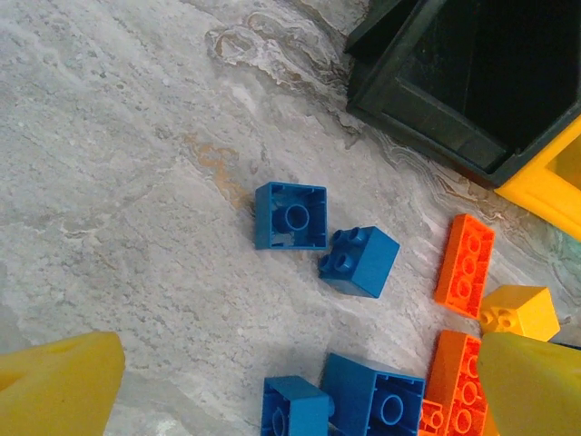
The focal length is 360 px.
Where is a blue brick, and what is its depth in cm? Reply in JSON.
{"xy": [297, 409], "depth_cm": 15.2}
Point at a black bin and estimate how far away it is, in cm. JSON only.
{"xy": [470, 82], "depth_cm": 27.2}
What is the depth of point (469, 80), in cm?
27.3
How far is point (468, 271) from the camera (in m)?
0.24
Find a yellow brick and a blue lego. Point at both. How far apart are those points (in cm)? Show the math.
Yellow brick: at (521, 311), depth ≈ 22.7 cm
Blue lego: at (291, 211), depth ≈ 17.8 cm
Difference in the image plane ≈ 16.1 cm
Depth difference = 22.7 - 17.8 = 4.9 cm
Total distance = sqrt(difference in the image plane^2 + depth difference^2) = sqrt(16.1^2 + 4.9^2) = 16.8 cm
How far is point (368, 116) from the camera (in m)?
0.19
